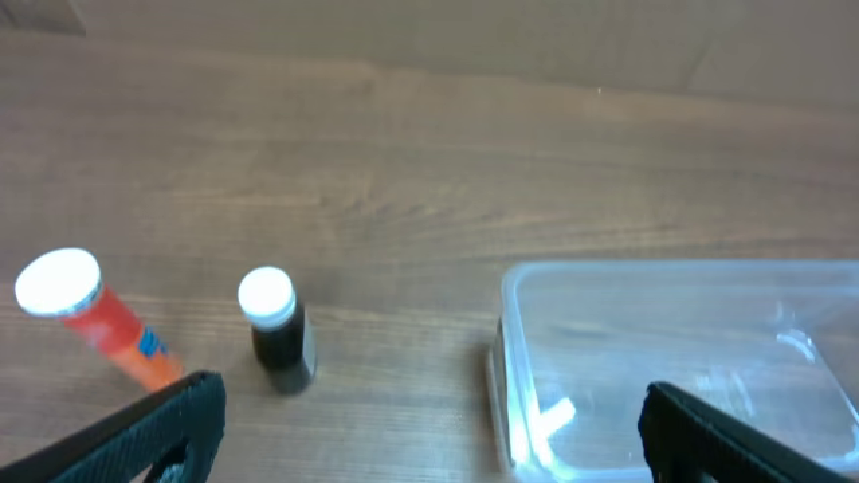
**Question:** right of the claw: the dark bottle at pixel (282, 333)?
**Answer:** no

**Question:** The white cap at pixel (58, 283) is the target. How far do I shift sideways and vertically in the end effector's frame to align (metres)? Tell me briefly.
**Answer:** Shift 0.183 metres to the left and 0.039 metres down.

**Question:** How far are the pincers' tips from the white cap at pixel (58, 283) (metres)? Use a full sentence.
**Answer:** Measured from the fingertips, the white cap at pixel (58, 283) is 0.217 metres away.

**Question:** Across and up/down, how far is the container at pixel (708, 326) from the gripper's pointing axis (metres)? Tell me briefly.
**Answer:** You'd move 0.250 metres to the right and 0.168 metres down.

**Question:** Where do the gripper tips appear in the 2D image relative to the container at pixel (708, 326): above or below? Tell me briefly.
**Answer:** In the 2D image, the gripper tips are below the container at pixel (708, 326).

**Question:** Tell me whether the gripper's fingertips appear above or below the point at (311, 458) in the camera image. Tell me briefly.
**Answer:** The gripper's fingertips appear above the point at (311, 458) in the camera image.

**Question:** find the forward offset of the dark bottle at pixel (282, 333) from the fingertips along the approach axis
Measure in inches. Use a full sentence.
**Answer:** The forward distance from the fingertips along the gripper's pointing direction to the dark bottle at pixel (282, 333) is 5.5 inches.

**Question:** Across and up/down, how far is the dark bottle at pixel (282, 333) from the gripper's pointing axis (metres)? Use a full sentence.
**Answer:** It's 0.089 metres to the left and 0.091 metres down in the gripper's frame.

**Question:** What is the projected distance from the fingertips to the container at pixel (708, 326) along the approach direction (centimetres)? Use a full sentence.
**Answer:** The container at pixel (708, 326) lies ahead of the gripper tips, along the gripper axis, by 24.8 centimetres.

